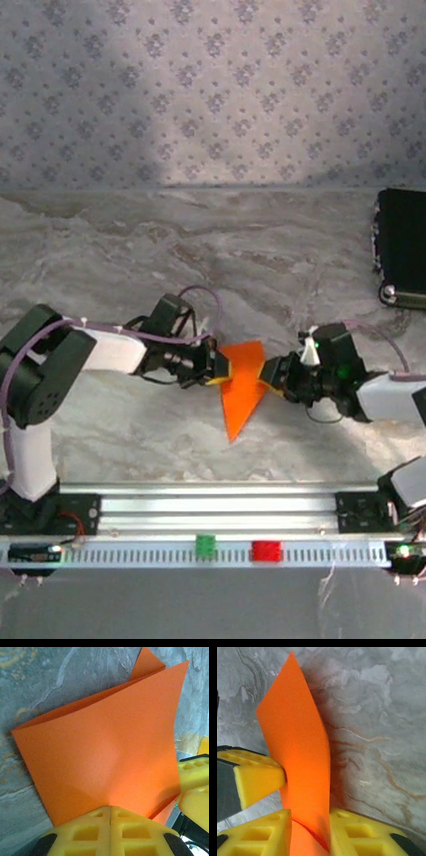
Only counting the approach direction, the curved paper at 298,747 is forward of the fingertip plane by 3 centimeters.
